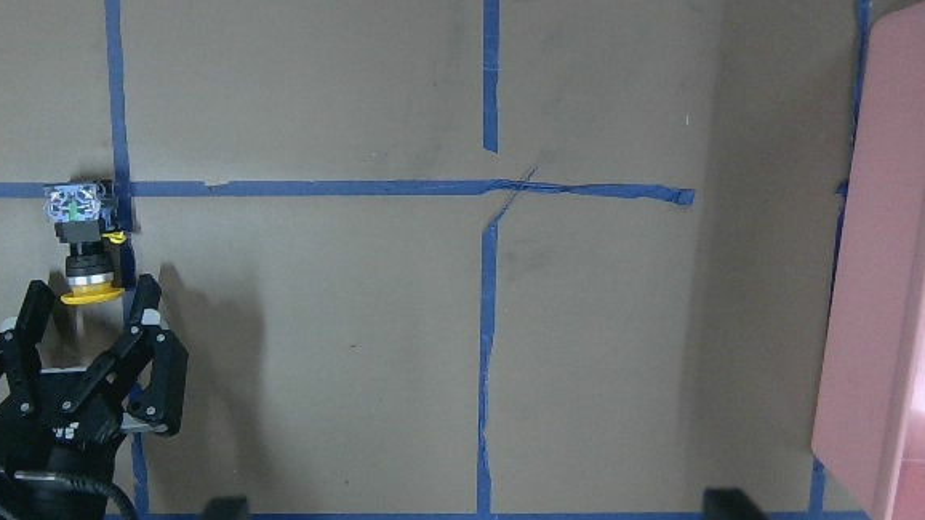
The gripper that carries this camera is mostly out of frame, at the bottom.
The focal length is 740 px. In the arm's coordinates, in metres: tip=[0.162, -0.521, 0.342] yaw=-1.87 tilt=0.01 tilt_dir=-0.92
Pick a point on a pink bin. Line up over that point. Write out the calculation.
Pink bin: pixel (869, 424)
Spot straight below the gripper: (436, 280)
Offset right in the picture ≈ 0.255 m
Offset up in the picture ≈ -0.084 m
Picture right, in the arm's axes = (cos(yaw), sin(yaw)) = (cos(-1.87), sin(-1.87)) = (-0.295, -0.956)
Picture up, in the arm's axes = (-sin(yaw), cos(yaw)) = (0.956, -0.295)
Move = offset right × picture right + offset up × picture up = 0.255 × (-0.295, -0.956) + (-0.084) × (0.956, -0.295) = (-0.156, -0.219) m
Target = tip + move = (0.162, -0.521) + (-0.156, -0.219) = (0.006, -0.740) m
Length of the move = √((-0.156)² + (-0.219)²) = 0.269 m
Lined up before the move (within 0.02 m)? 0.269 ≥ 0.02, so no
